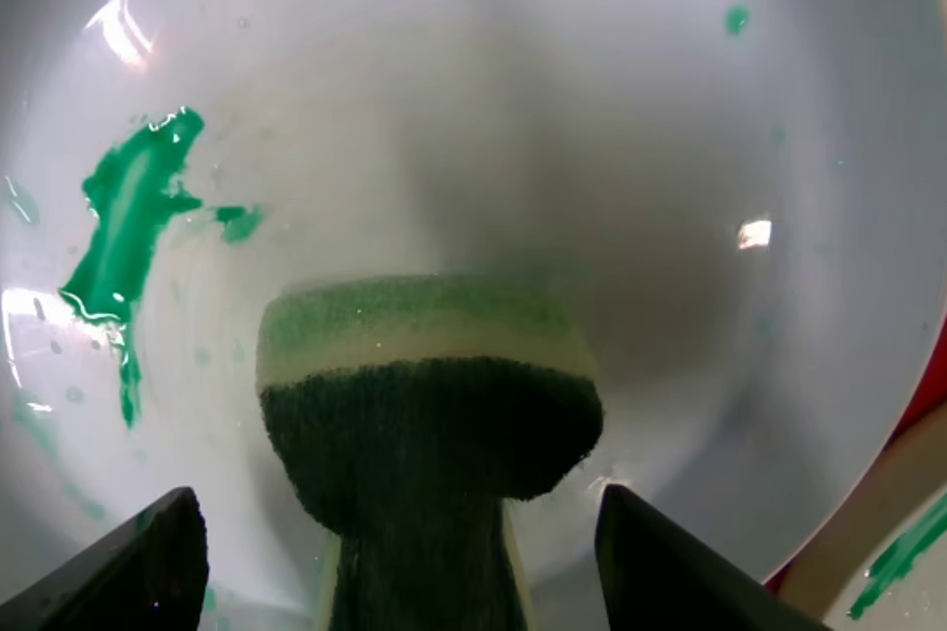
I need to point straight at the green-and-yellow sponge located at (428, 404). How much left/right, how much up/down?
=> 5 mm to the right; 27 mm up
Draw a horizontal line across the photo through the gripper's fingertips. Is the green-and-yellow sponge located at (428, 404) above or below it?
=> above
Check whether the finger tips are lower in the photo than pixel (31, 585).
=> no
